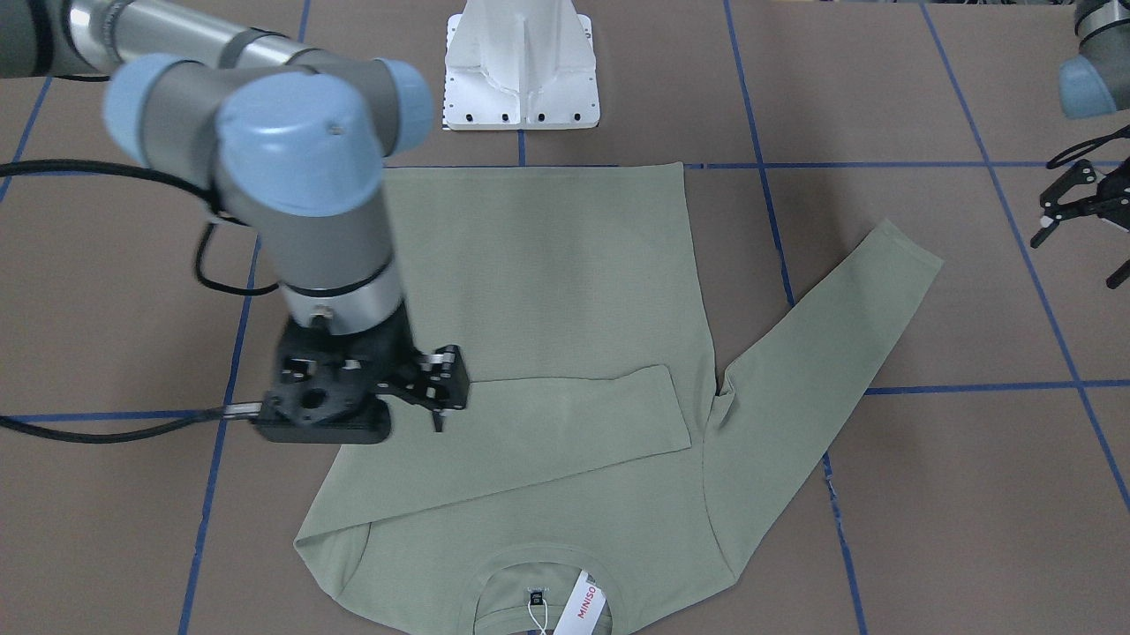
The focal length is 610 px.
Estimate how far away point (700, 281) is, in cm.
92.4
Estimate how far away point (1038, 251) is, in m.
0.973
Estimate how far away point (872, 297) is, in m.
0.924
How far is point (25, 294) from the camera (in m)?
0.861
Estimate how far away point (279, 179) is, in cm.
30.9
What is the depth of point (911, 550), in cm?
77.7
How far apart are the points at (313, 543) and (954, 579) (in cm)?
79.5
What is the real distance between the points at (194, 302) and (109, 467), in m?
0.241
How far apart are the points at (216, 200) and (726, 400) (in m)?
0.655
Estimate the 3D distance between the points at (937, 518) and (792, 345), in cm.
28.5
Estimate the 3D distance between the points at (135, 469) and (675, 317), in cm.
74.6
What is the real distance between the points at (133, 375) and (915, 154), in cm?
126.6
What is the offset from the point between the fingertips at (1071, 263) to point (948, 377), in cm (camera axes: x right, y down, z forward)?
-5.4, 15.1, 14.8
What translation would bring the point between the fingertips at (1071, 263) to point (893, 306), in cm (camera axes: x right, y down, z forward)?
-11.3, 4.7, 18.7
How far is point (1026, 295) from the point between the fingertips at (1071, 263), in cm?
23.1
